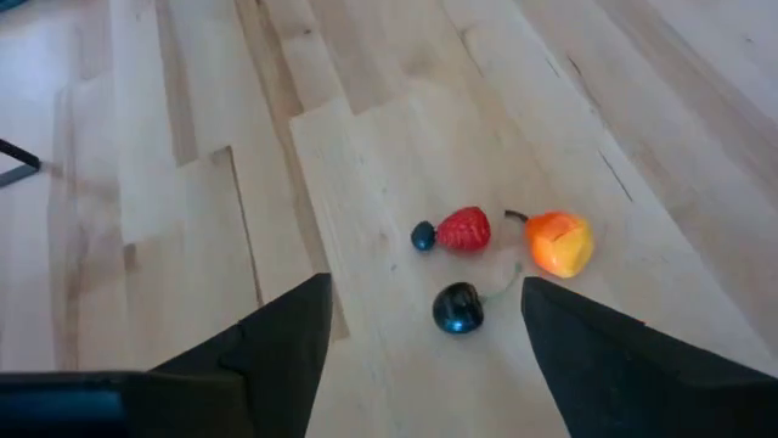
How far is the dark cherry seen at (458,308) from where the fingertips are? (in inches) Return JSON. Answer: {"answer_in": 3.3}
